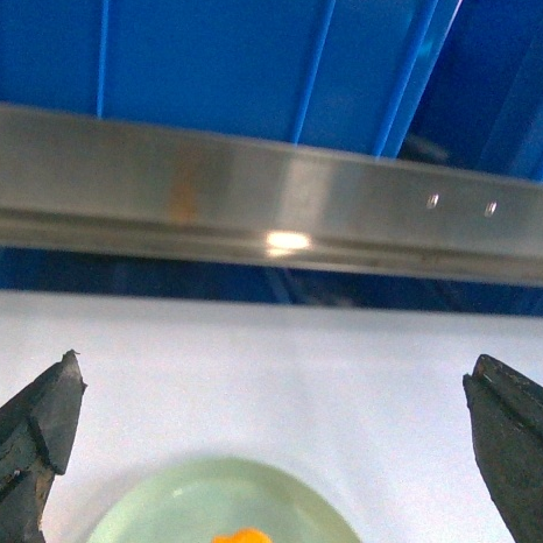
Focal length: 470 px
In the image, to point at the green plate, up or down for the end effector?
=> Down.
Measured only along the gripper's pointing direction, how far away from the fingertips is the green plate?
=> About 10.8 centimeters.
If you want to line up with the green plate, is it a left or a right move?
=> Left.
